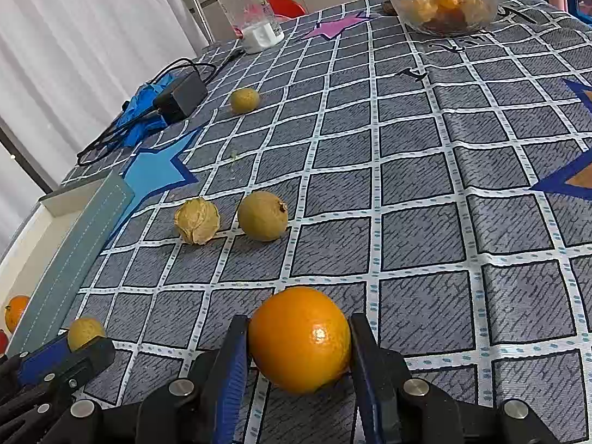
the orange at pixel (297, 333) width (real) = 3.3 cm.
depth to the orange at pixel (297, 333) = 10.0 cm.
